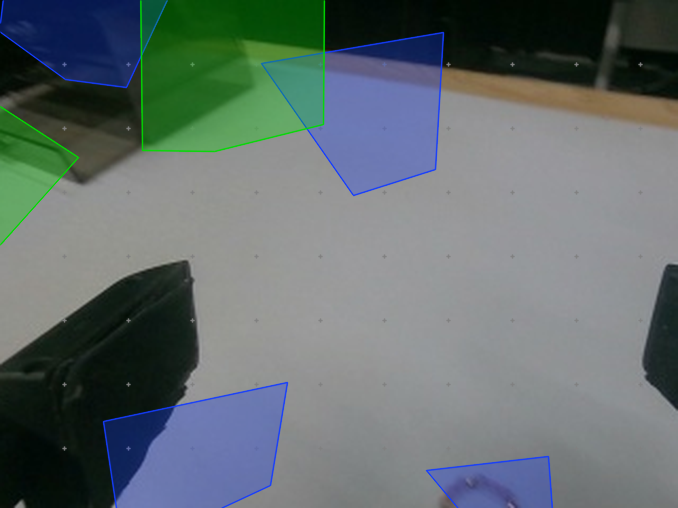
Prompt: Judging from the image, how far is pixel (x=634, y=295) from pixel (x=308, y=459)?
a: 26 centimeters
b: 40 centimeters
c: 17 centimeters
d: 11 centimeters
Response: c

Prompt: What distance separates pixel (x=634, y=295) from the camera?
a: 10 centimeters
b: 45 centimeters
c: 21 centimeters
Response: c

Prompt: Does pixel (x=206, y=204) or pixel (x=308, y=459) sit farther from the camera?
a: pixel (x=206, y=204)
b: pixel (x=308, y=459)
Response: a

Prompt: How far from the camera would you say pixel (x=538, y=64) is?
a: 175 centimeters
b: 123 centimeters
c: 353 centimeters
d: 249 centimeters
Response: a

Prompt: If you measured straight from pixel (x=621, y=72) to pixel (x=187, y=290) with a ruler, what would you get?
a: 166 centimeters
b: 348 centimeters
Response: a

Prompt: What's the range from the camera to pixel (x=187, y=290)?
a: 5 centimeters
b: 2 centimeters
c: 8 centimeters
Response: c

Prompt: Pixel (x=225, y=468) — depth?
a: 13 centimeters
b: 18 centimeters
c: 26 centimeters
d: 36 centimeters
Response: b

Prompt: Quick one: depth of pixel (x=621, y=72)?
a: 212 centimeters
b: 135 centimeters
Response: b

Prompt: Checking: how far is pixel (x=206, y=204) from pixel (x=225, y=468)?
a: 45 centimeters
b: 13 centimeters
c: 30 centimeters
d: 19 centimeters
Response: d

